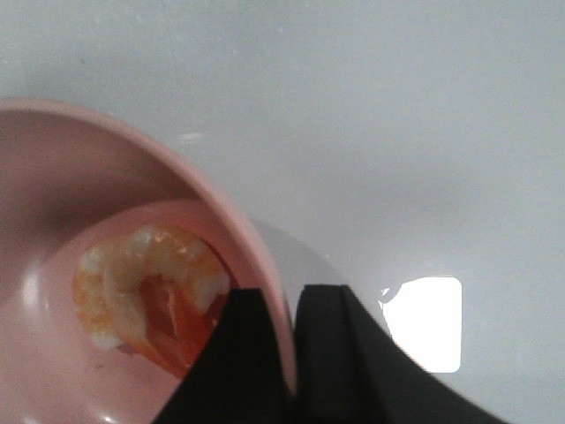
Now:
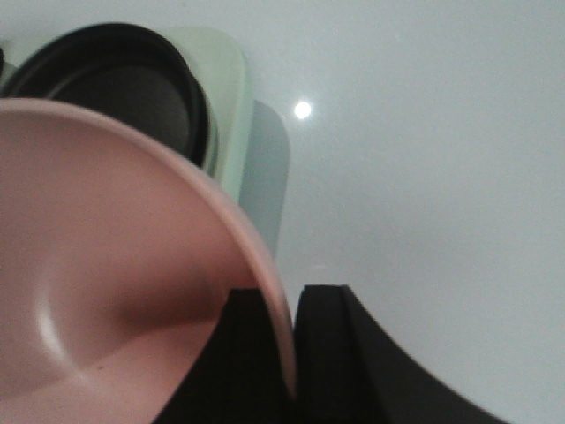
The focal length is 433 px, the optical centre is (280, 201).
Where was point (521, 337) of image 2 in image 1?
[365, 148]
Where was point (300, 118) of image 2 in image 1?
out of view
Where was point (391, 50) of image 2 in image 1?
out of view
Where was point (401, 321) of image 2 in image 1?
[200, 159]
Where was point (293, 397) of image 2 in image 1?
on the gripper
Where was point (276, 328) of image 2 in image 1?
on the gripper
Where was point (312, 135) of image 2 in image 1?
out of view
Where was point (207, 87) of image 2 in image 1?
out of view
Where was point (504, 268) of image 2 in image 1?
[337, 48]
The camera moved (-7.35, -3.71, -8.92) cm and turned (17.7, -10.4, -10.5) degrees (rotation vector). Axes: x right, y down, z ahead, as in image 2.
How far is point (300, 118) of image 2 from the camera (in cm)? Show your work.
In image 1: out of view, so can't triangulate
Depth by eye ≈ 31.7 cm
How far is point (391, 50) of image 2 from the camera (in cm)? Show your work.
In image 1: out of view, so can't triangulate
Depth by eye ≈ 31.2 cm
